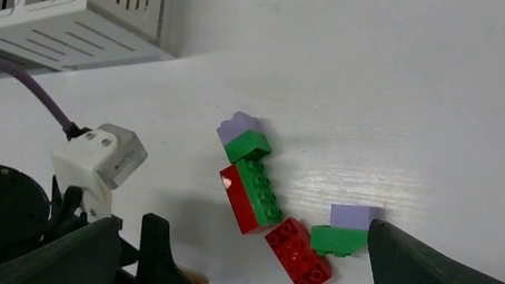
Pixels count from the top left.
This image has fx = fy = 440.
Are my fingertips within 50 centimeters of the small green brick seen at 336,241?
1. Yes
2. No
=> 1
